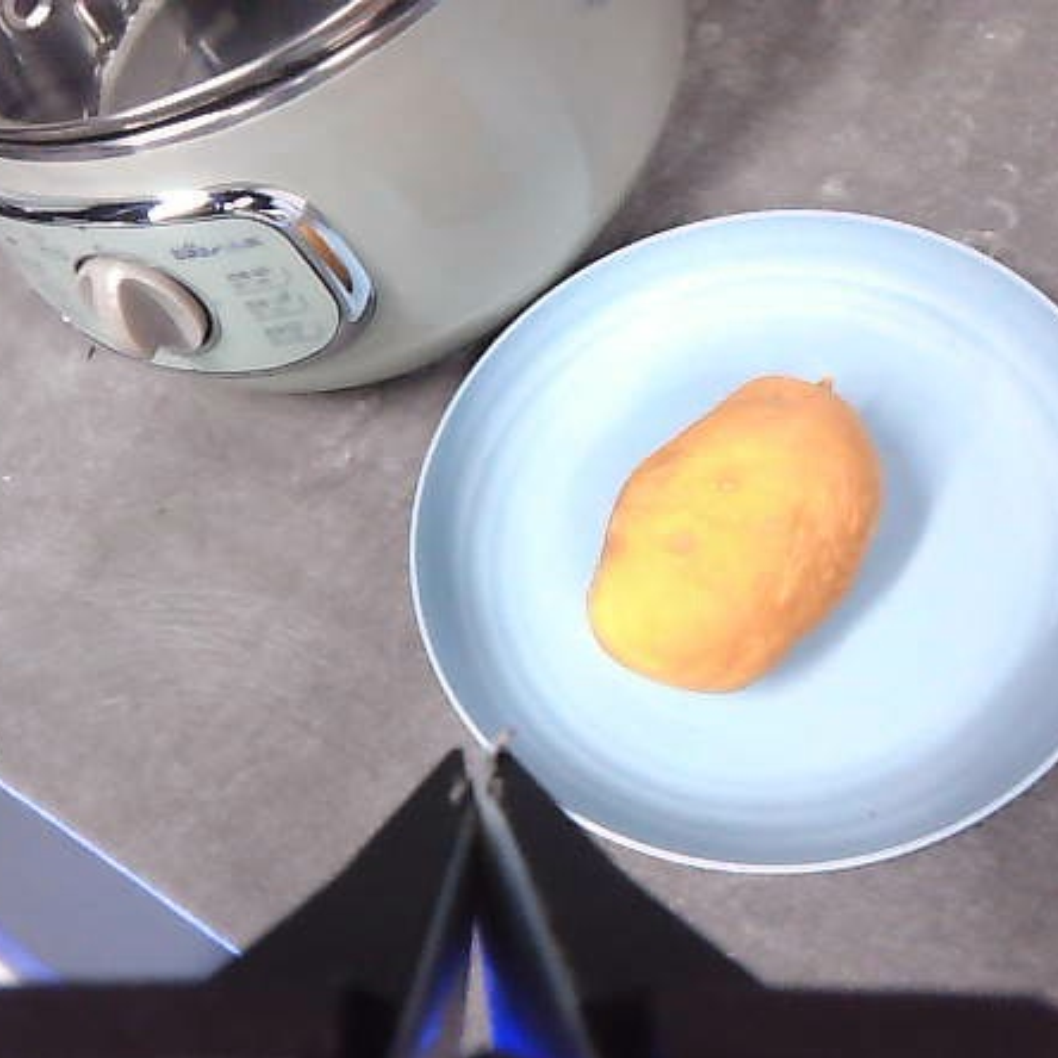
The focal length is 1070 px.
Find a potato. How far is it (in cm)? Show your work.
Position in the image: (737, 537)
Opposite edges: (613, 653), (861, 419)
Apparent size = √((861 − 613)² + (653 − 419)²) = 341 px
True size ≈ 9.0 cm
Distance from the camera = focal length × true size ÷ apparent size = 1070 × 9.0 ÷ 341 = 28.2 cm
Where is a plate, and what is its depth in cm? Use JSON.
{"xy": [980, 637], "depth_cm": 29.3}
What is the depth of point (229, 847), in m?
0.339
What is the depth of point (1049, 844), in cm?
27.4
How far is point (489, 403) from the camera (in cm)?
34.9
